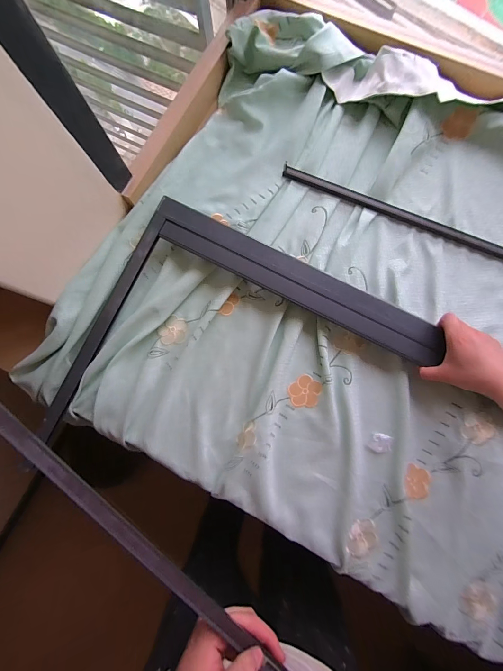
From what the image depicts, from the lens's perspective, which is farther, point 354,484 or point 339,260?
point 339,260

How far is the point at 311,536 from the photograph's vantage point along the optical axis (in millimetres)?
490

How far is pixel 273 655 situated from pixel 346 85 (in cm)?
97.4

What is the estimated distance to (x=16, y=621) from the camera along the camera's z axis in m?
1.24

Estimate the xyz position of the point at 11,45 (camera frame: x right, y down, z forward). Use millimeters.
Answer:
(-259, -313, 303)

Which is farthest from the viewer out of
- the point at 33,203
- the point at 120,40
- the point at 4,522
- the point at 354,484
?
the point at 4,522

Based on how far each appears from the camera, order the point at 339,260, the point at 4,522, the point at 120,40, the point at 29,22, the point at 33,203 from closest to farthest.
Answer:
the point at 29,22 < the point at 33,203 < the point at 339,260 < the point at 120,40 < the point at 4,522

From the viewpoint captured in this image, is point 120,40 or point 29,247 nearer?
point 29,247

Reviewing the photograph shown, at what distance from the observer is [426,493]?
19.59 inches

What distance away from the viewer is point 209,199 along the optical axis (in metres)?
0.59

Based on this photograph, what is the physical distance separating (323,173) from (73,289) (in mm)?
548

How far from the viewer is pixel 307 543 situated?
48.9 cm

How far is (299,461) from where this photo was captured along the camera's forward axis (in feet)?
1.68

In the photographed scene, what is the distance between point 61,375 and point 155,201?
38.2cm

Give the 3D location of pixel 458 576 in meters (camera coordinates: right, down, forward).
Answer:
(0.348, 0.406, 0.472)

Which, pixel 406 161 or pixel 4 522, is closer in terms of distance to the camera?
pixel 406 161

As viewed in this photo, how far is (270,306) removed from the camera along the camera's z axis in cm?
55.5

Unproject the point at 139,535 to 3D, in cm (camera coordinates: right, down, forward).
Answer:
(-12.0, 21.2, 29.9)

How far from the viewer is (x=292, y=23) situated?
583 millimetres

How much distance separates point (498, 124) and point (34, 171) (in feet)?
2.69

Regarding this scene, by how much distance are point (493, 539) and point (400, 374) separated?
0.32 m

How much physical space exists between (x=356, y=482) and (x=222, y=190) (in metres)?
0.62

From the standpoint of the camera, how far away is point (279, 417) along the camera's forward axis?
52.4 cm
